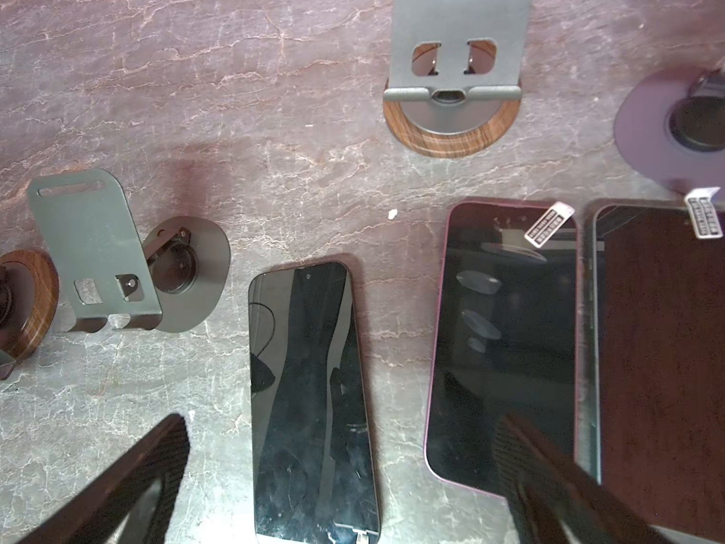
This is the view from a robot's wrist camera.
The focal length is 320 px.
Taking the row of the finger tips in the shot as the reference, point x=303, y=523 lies below it.
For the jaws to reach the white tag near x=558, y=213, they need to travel 130 mm to the right, 23 mm up and 111 mm forward.
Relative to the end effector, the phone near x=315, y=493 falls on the left.
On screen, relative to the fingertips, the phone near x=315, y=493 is lower.
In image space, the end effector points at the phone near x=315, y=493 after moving down.
